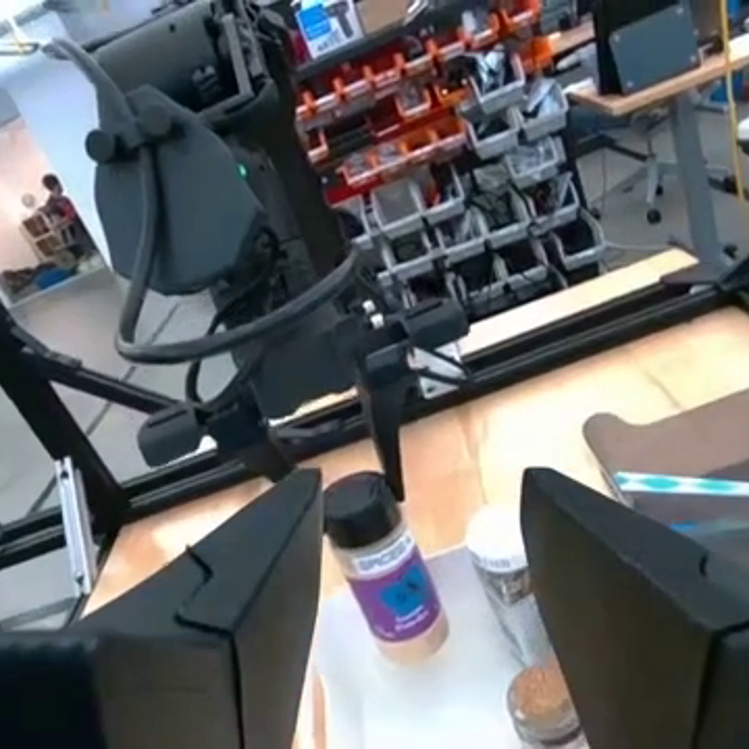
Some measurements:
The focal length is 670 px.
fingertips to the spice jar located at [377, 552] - 265 millimeters
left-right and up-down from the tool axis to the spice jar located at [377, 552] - 1 millimeter right and 160 millimeters down
